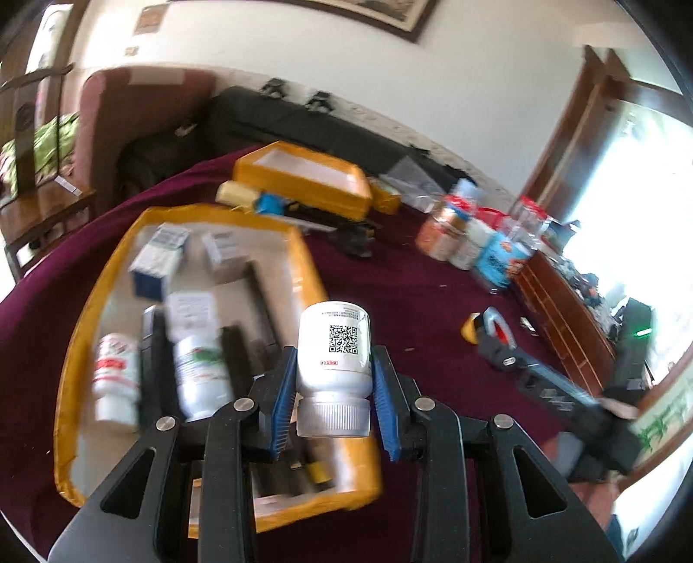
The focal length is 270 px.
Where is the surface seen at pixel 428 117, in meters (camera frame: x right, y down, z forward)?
(0.623, -1.093, 1.419)

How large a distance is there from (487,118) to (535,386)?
1.931m

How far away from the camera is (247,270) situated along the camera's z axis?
10.72 inches

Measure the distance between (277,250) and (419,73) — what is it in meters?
1.709

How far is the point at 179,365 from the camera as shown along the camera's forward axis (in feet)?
0.498

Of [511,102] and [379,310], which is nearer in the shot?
[379,310]

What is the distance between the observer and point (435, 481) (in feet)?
0.157

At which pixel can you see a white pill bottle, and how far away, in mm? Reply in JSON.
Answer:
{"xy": [334, 353], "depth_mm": 105}

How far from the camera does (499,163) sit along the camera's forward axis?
1.511 metres

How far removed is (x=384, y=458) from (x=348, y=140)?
5.133ft

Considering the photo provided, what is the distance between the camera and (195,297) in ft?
0.657

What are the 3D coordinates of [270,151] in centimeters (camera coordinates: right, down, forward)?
(-15.2, -32.3, 58.2)

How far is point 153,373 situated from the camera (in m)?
0.140

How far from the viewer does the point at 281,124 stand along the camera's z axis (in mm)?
1318

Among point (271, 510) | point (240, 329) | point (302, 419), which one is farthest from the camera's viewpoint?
point (240, 329)

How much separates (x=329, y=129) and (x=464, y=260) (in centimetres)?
122.0

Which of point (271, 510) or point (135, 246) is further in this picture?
point (135, 246)

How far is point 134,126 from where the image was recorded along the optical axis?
0.858 m
